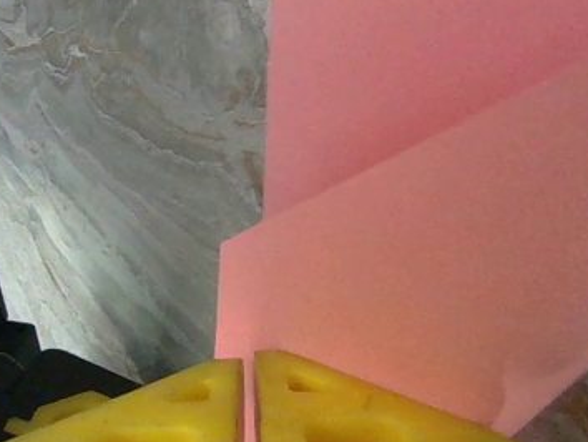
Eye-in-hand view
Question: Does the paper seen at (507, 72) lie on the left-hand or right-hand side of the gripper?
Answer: Right.

